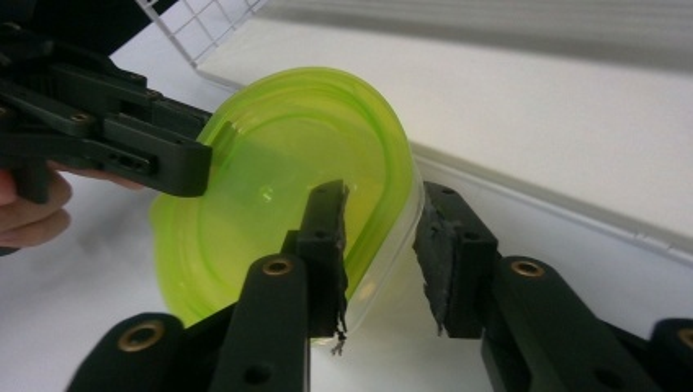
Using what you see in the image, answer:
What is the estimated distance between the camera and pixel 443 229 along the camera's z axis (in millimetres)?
83

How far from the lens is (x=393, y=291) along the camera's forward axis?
0.16 metres

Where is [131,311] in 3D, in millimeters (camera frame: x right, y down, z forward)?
(-122, 65, 202)

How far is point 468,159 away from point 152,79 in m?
0.34

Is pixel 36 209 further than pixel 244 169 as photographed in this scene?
Yes

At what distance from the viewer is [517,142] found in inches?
6.43

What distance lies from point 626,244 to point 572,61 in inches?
3.76

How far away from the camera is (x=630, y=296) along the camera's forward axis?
0.419ft

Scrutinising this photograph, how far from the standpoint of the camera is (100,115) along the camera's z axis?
0.17 meters

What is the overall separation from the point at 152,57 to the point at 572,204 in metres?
0.43

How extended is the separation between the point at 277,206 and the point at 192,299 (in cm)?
4.7

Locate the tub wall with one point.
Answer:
(384, 270)

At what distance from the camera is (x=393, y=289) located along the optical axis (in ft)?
0.52

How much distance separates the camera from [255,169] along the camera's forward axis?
140 millimetres

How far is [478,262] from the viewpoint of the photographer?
76 millimetres

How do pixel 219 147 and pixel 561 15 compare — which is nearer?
pixel 219 147

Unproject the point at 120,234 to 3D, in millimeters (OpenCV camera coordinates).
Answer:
(-155, 26, 243)
